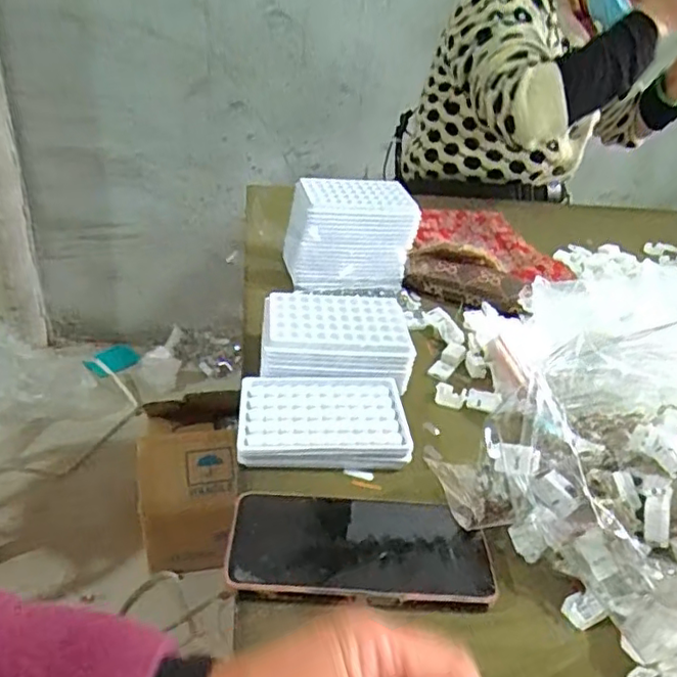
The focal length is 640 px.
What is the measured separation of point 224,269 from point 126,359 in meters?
0.413

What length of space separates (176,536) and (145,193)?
93.6 cm

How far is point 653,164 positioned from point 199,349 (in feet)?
4.425

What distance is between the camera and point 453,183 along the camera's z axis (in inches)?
43.27

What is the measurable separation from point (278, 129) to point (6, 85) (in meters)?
0.627

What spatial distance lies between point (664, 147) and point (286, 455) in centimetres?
157.7

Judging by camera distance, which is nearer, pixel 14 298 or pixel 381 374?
pixel 381 374

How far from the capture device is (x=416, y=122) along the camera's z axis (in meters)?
1.181

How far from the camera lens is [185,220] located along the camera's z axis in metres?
1.736

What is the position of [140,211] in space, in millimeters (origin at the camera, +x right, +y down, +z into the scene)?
(-528, -340, 1696)

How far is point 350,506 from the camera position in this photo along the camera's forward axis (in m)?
0.447

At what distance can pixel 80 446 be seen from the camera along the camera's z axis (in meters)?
1.537

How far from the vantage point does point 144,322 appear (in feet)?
6.062

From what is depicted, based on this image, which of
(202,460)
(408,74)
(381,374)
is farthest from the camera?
(408,74)

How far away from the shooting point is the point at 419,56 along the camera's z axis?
1.520 meters

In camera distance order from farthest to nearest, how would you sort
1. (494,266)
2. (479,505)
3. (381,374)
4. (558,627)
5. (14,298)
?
(14,298)
(494,266)
(381,374)
(479,505)
(558,627)

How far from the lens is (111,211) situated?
5.560 ft

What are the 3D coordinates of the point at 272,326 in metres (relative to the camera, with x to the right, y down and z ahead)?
(-0.057, -0.010, 0.545)

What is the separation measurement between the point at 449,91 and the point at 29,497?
1.155 meters

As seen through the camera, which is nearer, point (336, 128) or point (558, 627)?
point (558, 627)

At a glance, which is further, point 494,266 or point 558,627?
point 494,266

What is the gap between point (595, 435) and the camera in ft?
1.454

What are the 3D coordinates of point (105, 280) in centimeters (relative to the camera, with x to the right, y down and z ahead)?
(-65.3, -16.2, 178.3)
